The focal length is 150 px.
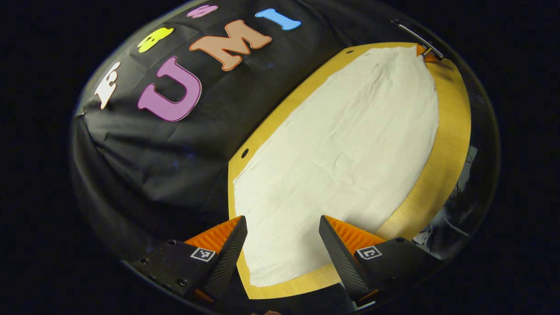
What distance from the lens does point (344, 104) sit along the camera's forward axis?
11.35 inches

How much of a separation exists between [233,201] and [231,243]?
33.9 cm

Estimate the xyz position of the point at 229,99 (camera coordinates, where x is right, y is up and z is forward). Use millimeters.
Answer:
(-228, 301, 580)

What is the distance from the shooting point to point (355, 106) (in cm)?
25.3

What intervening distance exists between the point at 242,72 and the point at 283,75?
0.202m

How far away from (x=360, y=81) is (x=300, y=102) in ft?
0.952

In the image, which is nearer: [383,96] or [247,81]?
[383,96]

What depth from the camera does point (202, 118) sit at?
0.569 metres

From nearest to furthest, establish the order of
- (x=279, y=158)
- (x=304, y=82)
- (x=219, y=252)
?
(x=219, y=252), (x=279, y=158), (x=304, y=82)

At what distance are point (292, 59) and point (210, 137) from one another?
609 millimetres

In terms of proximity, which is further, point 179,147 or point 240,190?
point 179,147

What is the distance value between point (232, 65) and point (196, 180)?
649 mm

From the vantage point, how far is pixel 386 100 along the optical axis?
198mm

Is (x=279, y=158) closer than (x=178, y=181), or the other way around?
(x=279, y=158)

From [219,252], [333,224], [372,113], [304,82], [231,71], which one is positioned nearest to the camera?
[219,252]

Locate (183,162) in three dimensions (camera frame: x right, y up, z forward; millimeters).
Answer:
(-468, -25, 592)

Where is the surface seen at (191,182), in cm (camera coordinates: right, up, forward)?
(-44.9, -14.2, 62.2)

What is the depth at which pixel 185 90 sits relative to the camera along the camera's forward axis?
468 mm

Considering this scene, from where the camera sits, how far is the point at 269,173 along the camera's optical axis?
351 millimetres

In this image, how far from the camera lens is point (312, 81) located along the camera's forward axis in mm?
597

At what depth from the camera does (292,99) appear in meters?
0.620

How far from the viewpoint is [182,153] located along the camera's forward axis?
579 millimetres

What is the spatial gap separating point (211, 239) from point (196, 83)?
0.665 m
